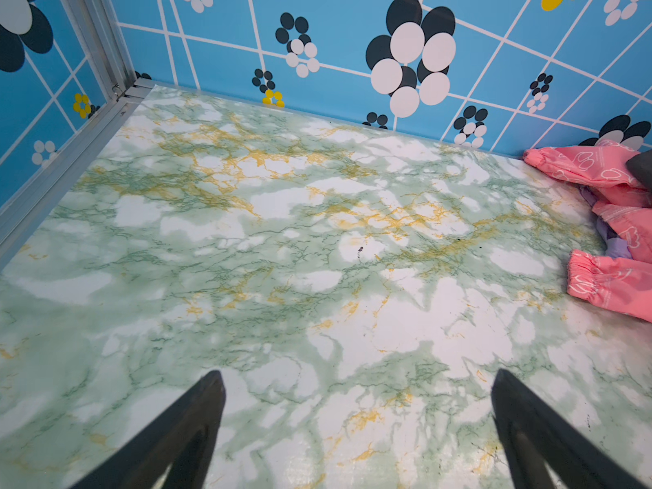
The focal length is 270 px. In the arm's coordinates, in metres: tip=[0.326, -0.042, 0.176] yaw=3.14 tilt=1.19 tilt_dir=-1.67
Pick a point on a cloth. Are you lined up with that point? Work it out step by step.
Cloth: pixel (621, 284)
Going straight down, the gripper lands at: (304, 439)
Offset right in the picture ≈ 0.382 m
Offset up in the picture ≈ 0.152 m
Picture right, in the arm's axes = (cos(yaw), sin(yaw)) = (cos(3.14), sin(3.14)) = (-1.000, 0.002)
Picture up, in the arm's axes = (-sin(yaw), cos(yaw)) = (-0.002, -1.000)
Move = offset right · picture right + offset up · picture up = 0.382 · (-1.000, 0.002) + 0.152 · (-0.002, -1.000) = (-0.382, -0.151) m
Target = tip + move = (0.326, -0.042) + (-0.382, -0.151) = (-0.056, -0.193) m
Distance to move = √((-0.382)² + (-0.151)²) = 0.411 m
Lined up (within 0.02 m)? 0.411 ≥ 0.02, so no
